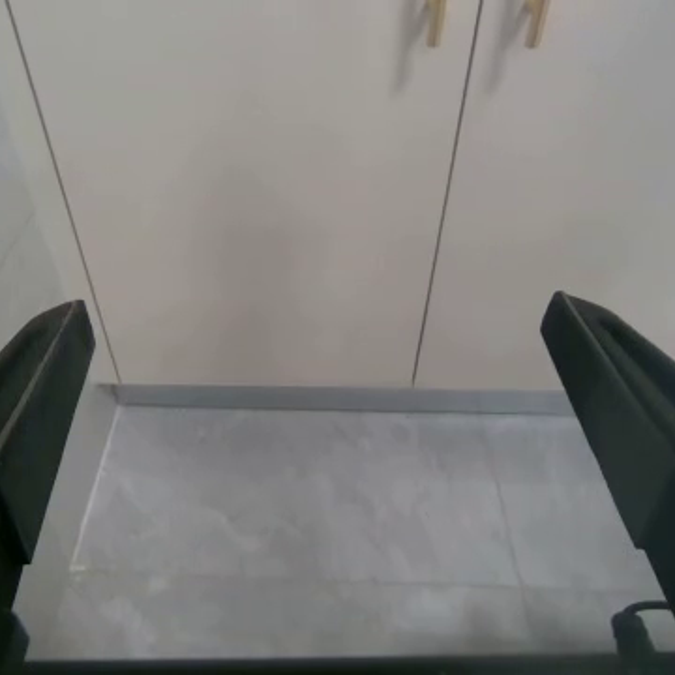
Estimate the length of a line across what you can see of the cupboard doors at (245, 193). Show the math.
Physical size ≈ 36.7 cm
Edge pixels: (64, 193), (445, 193)
Apparent size = 445 - 64 = 381 px
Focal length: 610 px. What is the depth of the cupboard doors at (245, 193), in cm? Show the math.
Distance = focal length × physical size / apparent size = 610 × 36.7 / 381 = 58.8 cm
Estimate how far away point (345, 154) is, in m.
0.554
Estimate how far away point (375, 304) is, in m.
0.678
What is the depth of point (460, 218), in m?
0.597
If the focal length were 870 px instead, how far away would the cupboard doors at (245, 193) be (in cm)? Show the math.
Distance = focal length × physical size / apparent size = 870 × 36.7 / 381 = 83.8 cm
